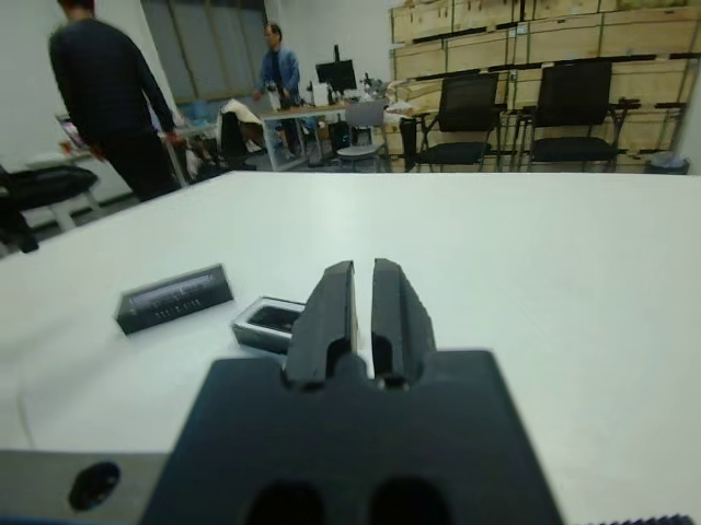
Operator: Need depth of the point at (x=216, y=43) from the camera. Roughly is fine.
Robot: 4.4 meters
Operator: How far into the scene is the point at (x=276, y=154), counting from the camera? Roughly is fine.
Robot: 4.1 meters
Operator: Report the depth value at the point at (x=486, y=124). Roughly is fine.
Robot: 2.6 meters
